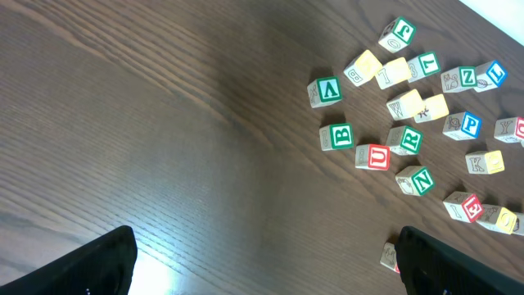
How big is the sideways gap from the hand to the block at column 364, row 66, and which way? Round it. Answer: 13 centimetres to the right.
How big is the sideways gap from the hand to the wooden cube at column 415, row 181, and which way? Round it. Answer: 20 centimetres to the right.
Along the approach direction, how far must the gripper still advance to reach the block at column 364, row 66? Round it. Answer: Approx. 28 centimetres.
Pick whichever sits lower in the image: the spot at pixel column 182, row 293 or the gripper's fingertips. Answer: The spot at pixel column 182, row 293.
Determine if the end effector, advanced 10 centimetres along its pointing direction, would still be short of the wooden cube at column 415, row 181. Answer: Yep.
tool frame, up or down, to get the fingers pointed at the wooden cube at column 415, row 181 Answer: Down.
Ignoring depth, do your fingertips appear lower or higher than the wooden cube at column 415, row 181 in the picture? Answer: Lower.
